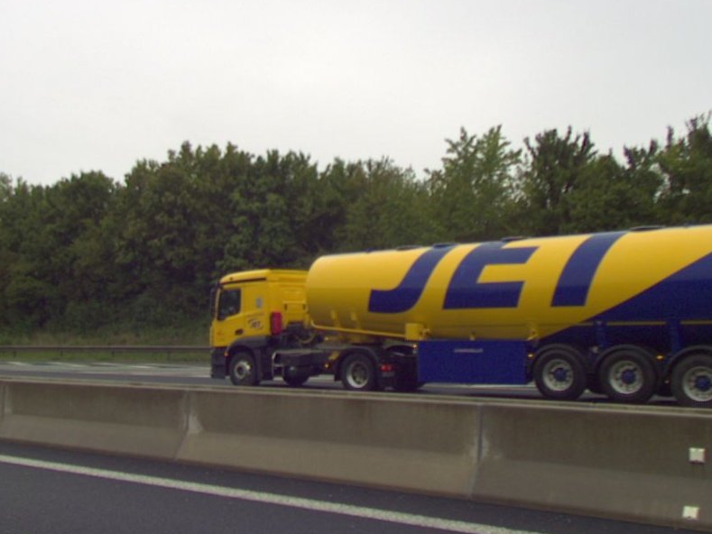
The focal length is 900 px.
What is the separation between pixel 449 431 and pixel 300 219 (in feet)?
151

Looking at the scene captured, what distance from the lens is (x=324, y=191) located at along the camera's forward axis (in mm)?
55215

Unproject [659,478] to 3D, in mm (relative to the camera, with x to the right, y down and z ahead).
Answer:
(2233, 1547, 7005)

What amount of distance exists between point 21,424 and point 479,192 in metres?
40.4

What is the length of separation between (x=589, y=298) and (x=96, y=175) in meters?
51.2

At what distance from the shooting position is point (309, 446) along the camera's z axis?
8.79m

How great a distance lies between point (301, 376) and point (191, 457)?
12419 mm

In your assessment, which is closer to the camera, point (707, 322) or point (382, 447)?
point (382, 447)

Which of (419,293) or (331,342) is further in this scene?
(331,342)

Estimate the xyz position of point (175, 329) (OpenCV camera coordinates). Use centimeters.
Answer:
(-1094, 365, 5342)

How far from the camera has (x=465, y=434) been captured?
26.0ft

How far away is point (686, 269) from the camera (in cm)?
1702

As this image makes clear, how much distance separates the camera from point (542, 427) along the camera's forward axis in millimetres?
7575

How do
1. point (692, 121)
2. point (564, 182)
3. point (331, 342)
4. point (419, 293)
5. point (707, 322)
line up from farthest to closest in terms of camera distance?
point (564, 182) → point (692, 121) → point (331, 342) → point (419, 293) → point (707, 322)

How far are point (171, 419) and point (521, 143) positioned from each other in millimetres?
42251

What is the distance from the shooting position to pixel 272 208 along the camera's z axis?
169 feet

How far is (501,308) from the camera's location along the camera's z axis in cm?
1912

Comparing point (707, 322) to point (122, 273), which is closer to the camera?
point (707, 322)

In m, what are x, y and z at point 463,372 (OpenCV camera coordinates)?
(2.28, 2.23, 19.89)

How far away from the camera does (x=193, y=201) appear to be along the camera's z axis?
56.7m

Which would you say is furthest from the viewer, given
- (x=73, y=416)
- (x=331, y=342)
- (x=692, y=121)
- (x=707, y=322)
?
(x=692, y=121)

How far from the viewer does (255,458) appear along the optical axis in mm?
8964

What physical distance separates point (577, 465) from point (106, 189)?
187 feet
